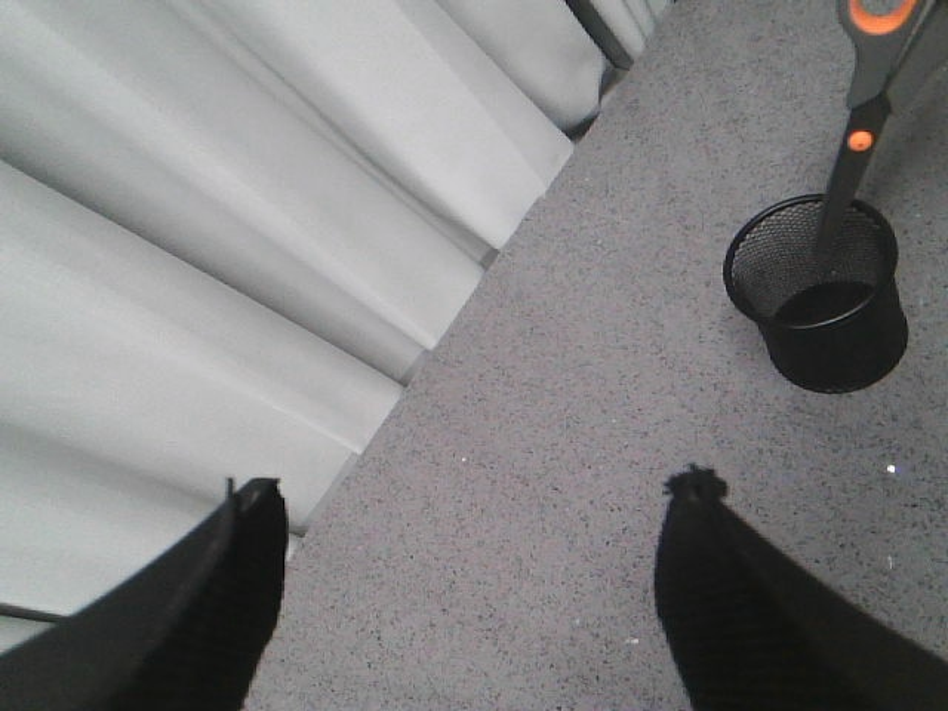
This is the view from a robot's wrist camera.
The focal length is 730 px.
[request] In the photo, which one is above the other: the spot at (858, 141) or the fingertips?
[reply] the spot at (858, 141)
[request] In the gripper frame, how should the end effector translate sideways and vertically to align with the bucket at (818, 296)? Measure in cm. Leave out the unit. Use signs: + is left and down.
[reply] (-24, 8)
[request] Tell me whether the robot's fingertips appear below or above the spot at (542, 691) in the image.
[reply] above
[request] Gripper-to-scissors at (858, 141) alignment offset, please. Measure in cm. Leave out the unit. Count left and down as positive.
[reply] (-18, -3)
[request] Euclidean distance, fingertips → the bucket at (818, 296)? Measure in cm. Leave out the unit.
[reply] 45
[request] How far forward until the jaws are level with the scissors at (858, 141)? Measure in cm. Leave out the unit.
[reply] 25
